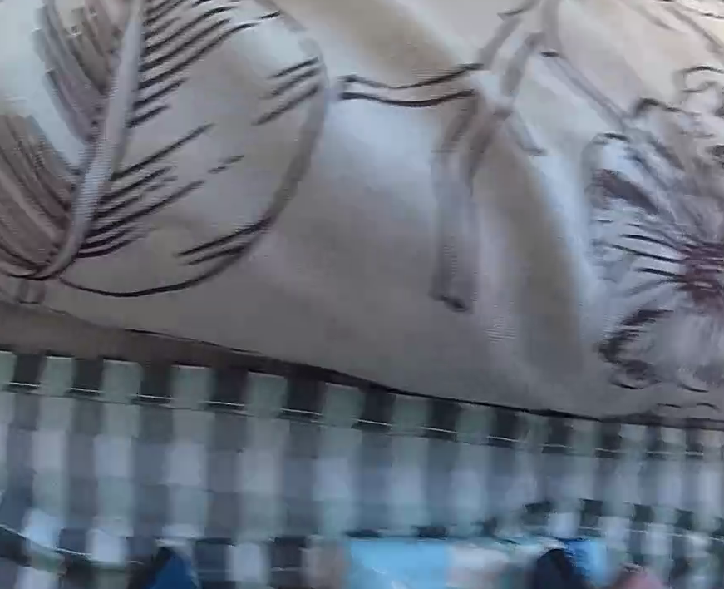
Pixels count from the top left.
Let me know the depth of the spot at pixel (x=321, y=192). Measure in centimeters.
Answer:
8.8 cm.
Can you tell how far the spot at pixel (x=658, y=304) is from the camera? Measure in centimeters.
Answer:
10.3 cm.
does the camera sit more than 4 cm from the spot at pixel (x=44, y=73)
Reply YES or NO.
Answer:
YES.
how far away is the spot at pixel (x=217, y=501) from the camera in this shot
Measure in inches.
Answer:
4.3 in.
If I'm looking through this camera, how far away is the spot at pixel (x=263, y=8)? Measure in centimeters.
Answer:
8.9 cm.
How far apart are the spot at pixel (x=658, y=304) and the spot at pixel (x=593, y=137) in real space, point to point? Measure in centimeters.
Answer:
4.0 cm.
